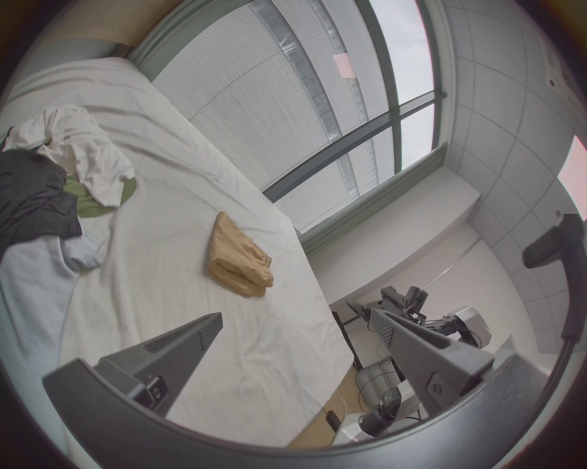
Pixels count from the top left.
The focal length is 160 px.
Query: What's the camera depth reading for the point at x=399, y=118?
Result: 1.21 m or so.
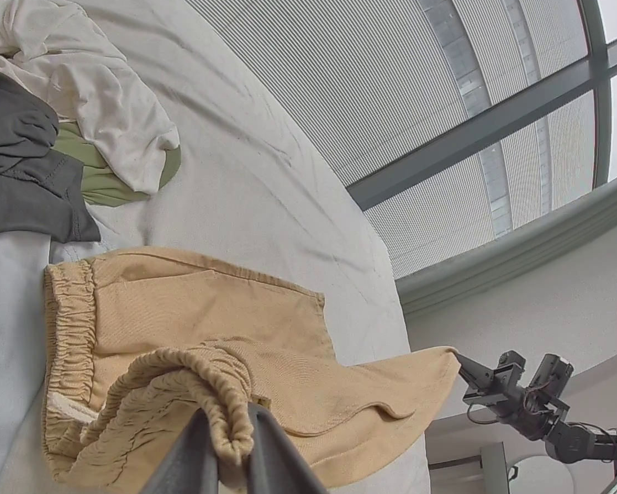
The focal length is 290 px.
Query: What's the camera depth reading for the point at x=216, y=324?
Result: 0.30 m or so.
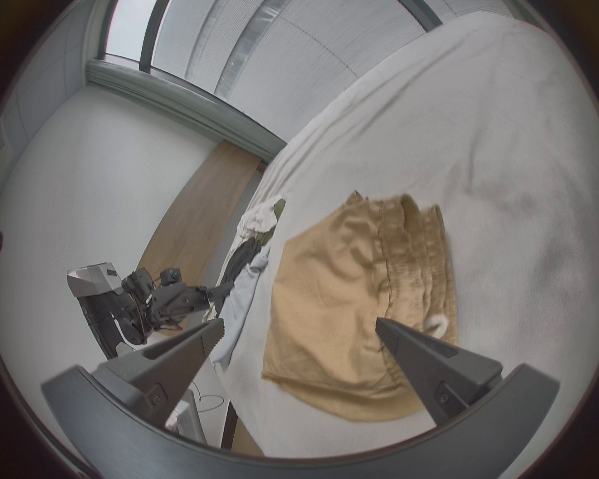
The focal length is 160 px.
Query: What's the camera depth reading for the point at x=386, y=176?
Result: 0.22 m or so.
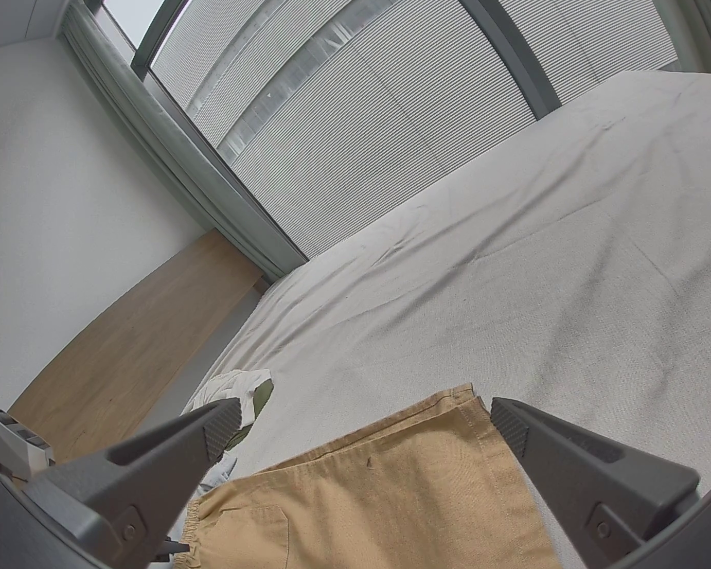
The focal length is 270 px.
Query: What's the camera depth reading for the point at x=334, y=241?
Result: 1.39 m or so.
